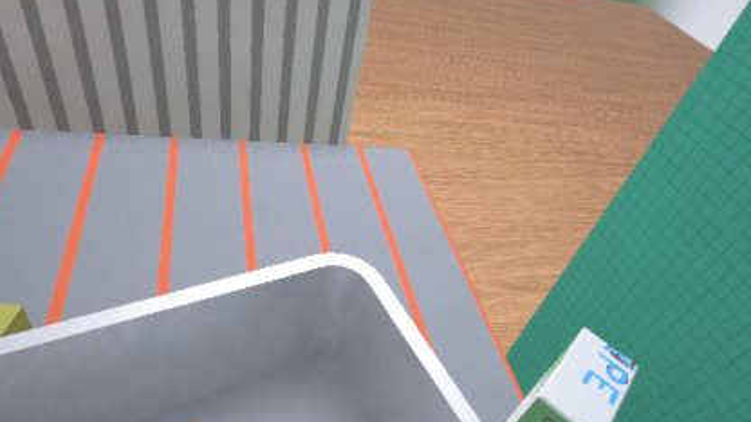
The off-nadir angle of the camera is 50°.
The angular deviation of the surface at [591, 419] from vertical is 90°.
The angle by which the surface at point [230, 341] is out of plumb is 0°.
